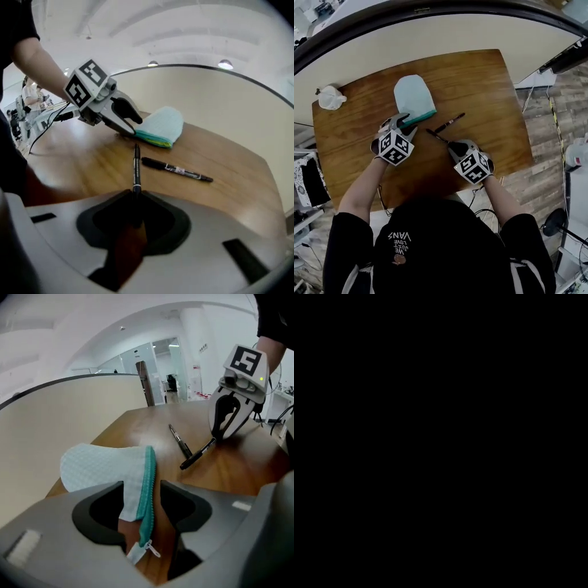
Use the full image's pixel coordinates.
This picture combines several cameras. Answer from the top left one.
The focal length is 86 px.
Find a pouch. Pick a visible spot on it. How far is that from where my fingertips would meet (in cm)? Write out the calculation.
Where the fingertips would meet: at (132, 187), depth ~ 10.7 cm
Pouch: at (162, 127), depth ~ 24.1 cm
Ahead = object depth - fingertip depth = 24.1 - 10.7 = 13.4 cm
Right of the fingertips ~ 7.9 cm
Down from the fingertips ~ -10.8 cm
Total distance = sqrt(ahead**2 + right**2 + down**2) = sqrt(13.4**2 + 7.9**2 + (-10.8)**2) = 18.9 cm
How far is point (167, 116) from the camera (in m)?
0.283
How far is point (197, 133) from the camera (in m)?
0.289
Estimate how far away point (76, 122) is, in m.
0.399
